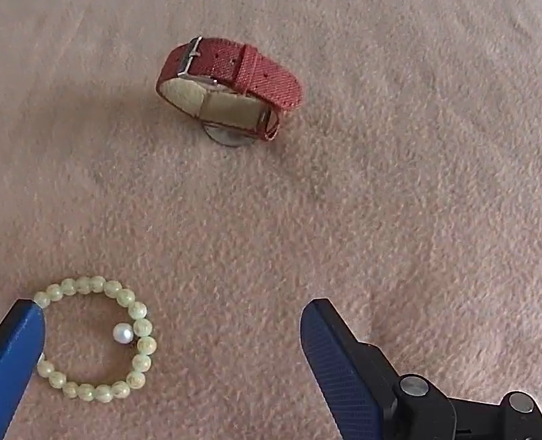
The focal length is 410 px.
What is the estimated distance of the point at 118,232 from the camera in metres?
0.174

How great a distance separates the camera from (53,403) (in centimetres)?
14.4

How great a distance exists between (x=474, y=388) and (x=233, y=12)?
0.791ft

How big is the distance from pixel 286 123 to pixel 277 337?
0.101m

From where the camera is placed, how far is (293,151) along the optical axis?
0.626 ft

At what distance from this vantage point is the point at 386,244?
17.2 centimetres

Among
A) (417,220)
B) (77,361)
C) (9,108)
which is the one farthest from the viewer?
(9,108)

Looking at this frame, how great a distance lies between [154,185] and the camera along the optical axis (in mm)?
183

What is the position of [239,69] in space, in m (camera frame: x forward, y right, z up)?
(0.145, -0.010, 0.056)

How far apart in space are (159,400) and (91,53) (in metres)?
0.203

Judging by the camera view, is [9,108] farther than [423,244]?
Yes

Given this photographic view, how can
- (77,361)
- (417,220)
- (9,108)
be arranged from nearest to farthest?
(77,361) < (417,220) < (9,108)

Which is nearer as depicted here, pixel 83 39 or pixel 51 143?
pixel 51 143

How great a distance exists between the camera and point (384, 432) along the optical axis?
7.1 centimetres

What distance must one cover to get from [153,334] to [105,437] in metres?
0.050

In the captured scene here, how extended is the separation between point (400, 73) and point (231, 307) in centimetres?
15.3

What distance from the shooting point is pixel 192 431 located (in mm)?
144

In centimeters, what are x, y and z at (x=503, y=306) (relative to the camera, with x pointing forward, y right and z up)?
(16.1, 10.9, -3.9)

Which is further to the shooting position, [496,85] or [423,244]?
[496,85]

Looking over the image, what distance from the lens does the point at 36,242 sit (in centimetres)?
17.2

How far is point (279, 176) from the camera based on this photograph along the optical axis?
185mm

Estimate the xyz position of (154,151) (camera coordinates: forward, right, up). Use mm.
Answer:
(190, -56, 33)

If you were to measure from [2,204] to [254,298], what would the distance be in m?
0.140
